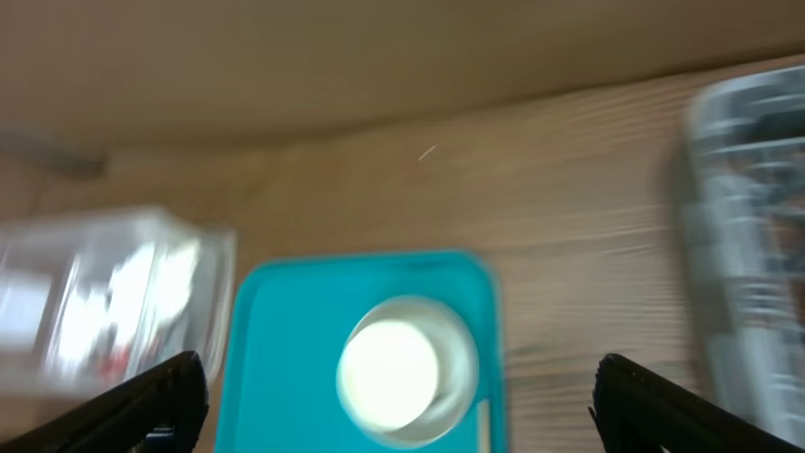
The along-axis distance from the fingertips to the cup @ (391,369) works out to 16.8cm.
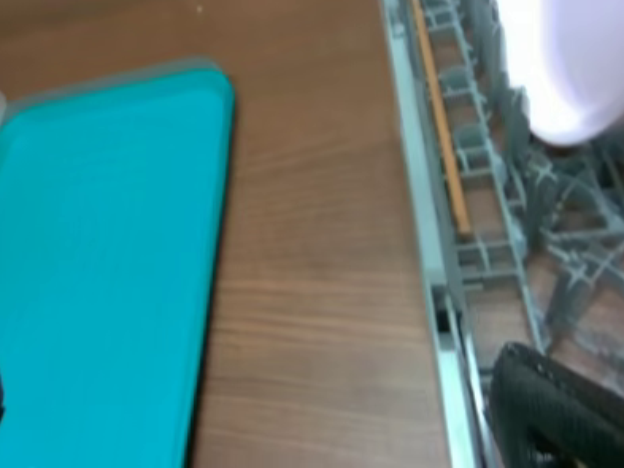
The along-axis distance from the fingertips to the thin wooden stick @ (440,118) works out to 27.4cm.
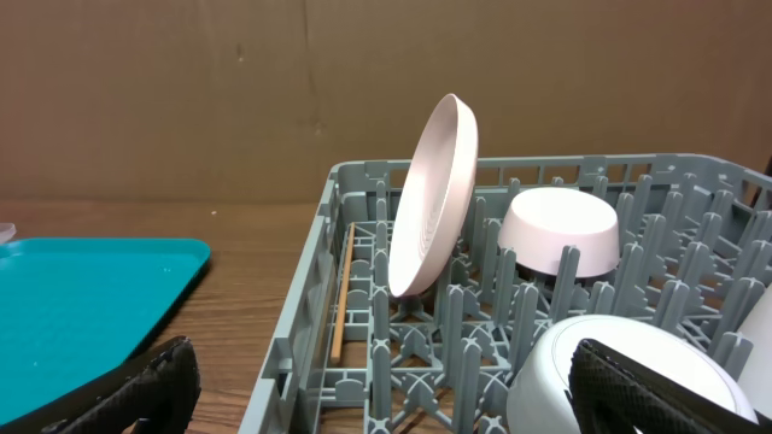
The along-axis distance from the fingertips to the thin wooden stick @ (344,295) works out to 23.6cm.
